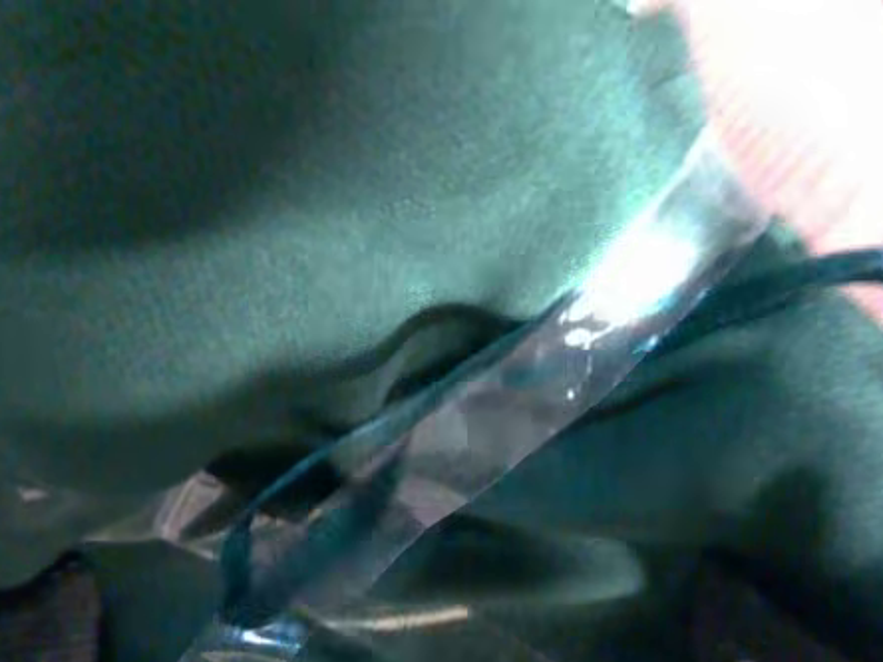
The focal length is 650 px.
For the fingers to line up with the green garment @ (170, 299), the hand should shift 0.023 m left.
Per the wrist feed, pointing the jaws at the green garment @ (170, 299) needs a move up.
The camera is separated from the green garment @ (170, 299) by 0.076 m.
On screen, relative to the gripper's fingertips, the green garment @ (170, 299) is higher.
